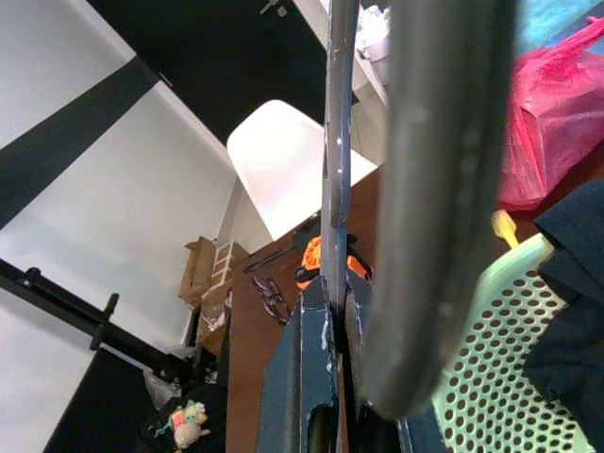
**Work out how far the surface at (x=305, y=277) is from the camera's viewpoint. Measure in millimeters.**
548 millimeters

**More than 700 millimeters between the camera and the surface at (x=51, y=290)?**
Yes

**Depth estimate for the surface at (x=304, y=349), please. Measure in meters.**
0.079 meters

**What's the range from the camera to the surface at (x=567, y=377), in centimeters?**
25.8 centimeters

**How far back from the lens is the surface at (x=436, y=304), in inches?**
2.8 inches

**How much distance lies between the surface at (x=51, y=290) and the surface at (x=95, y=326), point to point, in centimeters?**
18.4 centimeters

